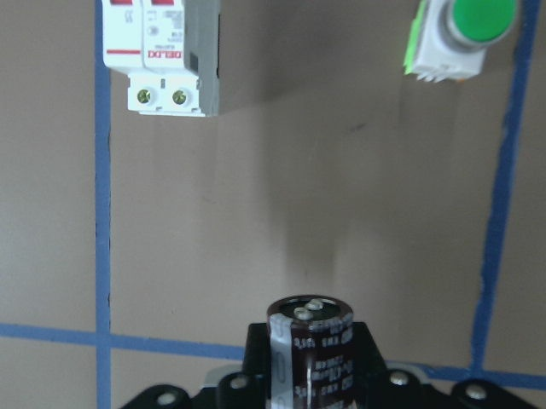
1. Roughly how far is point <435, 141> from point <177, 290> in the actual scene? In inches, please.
The distance is about 7.1 inches.
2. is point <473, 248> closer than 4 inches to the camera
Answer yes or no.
No
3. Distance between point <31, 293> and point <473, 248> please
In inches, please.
I get 11.0 inches.
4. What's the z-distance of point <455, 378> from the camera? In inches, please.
That's 9.6 inches.
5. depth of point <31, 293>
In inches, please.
It's 10.1 inches away.
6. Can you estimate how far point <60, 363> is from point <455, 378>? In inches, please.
Best guess: 10.1 inches.
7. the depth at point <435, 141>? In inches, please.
8.9 inches, roughly.
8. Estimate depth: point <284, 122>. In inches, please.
9.1 inches from the camera.
